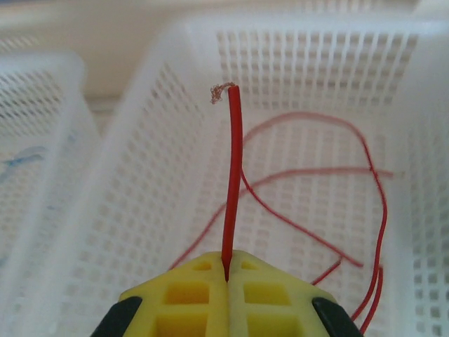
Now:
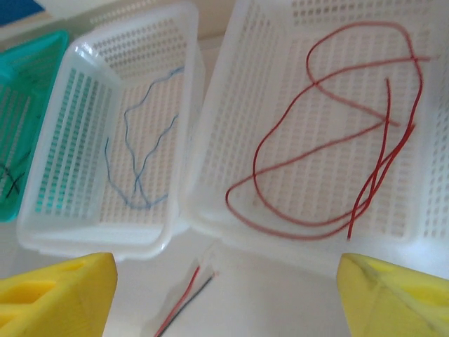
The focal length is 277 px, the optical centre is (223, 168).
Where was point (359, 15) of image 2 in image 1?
[305, 104]
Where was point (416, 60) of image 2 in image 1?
[376, 172]
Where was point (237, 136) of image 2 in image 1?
[125, 273]
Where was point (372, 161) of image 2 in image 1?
hidden
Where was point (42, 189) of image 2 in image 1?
out of view
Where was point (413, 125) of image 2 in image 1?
[381, 268]
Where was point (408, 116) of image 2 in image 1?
[373, 253]
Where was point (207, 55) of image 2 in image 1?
[109, 121]
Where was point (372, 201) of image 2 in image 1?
out of view
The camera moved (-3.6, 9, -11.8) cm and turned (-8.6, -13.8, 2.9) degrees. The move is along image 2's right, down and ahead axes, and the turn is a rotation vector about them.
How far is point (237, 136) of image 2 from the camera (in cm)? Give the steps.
Match in image 1: (125, 273)
Lens distortion: small
Corrected for the turn = (125, 273) rotated by (8.6, 13.8, -2.9) degrees = (202, 226)
Shift in y = 226 - 136 = 90 px
Pixels from centre = 226 - 168 = 58 px
Depth = (focal length × move down - pixels from centre × move ahead) / shift = (277 × 9 - 58 × (-11.8)) / 90 = (2493 - (-684.4)) / 90 = 3177.4 / 90 = 35.3 cm
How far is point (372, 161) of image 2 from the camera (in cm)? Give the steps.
Match in image 1: hidden, so can't triangulate
Depth by eye ≈ 31.6 cm
